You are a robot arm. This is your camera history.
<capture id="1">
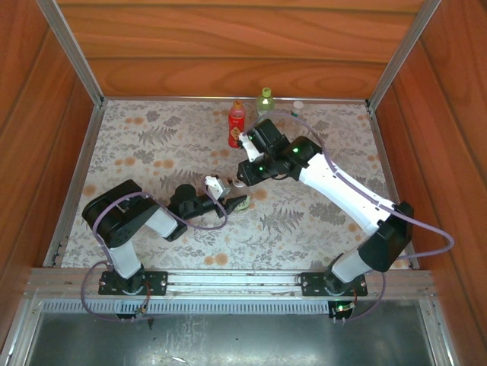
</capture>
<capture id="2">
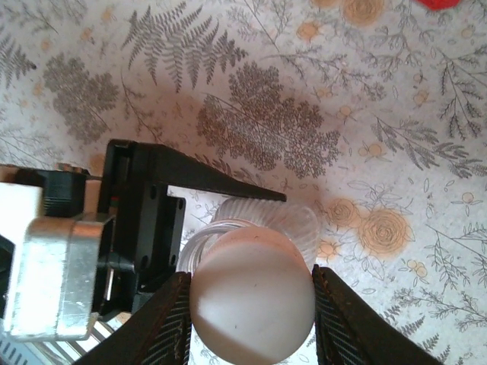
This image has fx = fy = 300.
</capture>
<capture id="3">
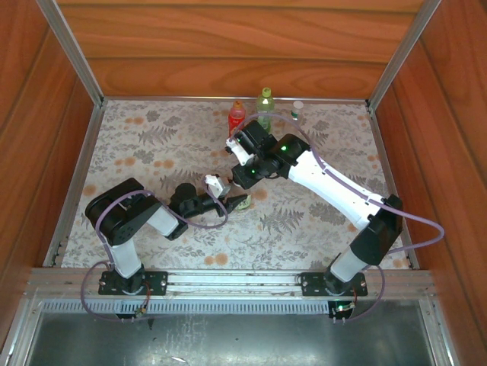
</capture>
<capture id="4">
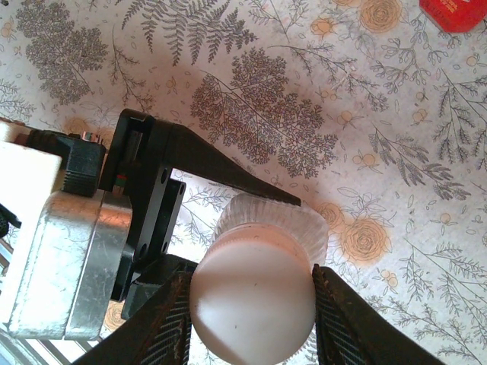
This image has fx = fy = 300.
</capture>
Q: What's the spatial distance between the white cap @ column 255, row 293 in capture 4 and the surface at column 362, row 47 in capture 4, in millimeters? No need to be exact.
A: 283 mm
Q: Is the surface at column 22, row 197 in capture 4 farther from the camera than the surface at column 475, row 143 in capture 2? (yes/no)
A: no
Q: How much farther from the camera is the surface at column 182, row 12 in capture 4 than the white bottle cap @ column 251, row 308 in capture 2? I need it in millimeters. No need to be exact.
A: 223 mm
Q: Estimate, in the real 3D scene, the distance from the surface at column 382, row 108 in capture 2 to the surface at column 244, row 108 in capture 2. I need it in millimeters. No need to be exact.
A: 136 mm
